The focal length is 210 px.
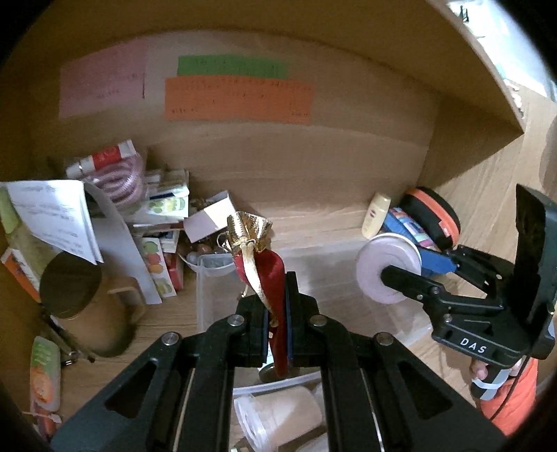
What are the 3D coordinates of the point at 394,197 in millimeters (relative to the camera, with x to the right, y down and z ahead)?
(271, -63, 443)

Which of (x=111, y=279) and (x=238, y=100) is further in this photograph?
(x=238, y=100)

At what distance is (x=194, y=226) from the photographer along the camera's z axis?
256 mm

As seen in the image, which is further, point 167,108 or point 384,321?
point 384,321

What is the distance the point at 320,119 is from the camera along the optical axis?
0.293m

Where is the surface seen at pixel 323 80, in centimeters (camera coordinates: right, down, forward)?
(6.7, -20.9, 25.4)

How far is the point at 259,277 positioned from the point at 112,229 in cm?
16.5

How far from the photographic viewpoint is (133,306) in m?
0.203

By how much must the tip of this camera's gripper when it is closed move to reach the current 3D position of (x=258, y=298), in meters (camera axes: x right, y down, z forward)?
(-0.009, -0.002, -0.039)

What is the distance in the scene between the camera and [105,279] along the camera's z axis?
0.525ft

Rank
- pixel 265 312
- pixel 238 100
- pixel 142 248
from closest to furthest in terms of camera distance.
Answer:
pixel 265 312 → pixel 142 248 → pixel 238 100

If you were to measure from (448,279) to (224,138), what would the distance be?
1.683 feet

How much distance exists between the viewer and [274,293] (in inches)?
3.69

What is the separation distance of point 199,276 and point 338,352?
0.627ft

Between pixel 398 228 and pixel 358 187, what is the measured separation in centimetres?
11.6

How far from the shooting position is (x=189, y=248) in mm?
266

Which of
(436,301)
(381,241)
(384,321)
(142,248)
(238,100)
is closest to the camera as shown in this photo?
(436,301)

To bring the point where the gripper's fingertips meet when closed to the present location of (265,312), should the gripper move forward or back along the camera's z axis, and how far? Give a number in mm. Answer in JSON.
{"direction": "back", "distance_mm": 47}

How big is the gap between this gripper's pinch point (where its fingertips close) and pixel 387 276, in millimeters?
92

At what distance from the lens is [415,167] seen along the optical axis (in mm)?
407

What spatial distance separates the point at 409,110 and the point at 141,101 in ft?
1.483

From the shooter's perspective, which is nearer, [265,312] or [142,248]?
[265,312]

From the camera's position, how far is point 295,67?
23.4cm

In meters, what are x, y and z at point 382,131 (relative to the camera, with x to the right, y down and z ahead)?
(0.193, -0.172, 0.332)

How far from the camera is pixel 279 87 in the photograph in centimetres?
24.8

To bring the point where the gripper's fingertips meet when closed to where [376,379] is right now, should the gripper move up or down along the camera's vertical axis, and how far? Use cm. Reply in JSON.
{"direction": "down", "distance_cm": 1.7}

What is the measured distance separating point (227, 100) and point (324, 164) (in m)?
0.188
